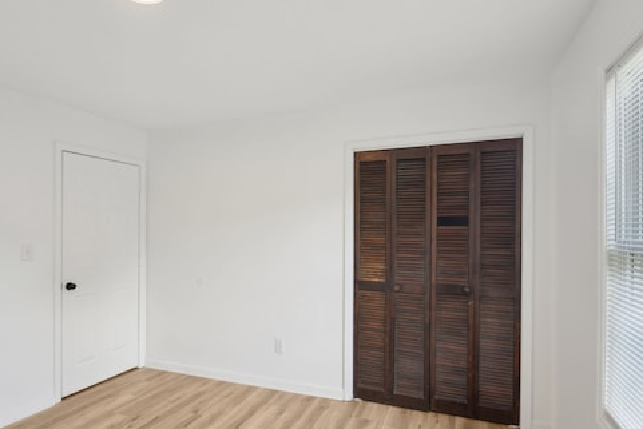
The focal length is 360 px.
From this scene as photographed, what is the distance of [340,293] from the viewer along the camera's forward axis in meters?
2.93

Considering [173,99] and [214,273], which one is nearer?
[173,99]

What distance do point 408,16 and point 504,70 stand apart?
102cm

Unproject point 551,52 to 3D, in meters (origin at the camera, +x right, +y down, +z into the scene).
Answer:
(1.36, -0.96, 2.17)

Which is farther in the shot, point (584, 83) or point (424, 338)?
point (424, 338)

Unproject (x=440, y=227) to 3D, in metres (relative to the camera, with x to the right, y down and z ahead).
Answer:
(0.88, 0.10, 2.66)

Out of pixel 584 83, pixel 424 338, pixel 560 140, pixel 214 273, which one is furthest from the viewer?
pixel 214 273

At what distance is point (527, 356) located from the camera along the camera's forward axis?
243 centimetres

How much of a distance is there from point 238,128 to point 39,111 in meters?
1.53

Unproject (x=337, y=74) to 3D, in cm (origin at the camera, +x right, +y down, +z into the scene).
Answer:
(11, -94, 243)

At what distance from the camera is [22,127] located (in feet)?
8.80

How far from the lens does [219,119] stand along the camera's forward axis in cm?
339

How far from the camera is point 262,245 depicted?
10.5ft

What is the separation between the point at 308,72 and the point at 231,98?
2.49 ft

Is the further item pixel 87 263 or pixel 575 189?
pixel 87 263

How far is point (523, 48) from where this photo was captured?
2.12 meters

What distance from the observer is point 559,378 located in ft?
7.23

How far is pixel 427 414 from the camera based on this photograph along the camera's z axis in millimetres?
2646

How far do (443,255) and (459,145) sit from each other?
818 millimetres

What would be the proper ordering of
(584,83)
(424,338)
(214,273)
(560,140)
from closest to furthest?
(584,83)
(560,140)
(424,338)
(214,273)

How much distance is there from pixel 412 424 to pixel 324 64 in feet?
8.27

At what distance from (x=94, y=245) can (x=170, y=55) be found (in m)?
1.97

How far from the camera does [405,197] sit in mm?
2779
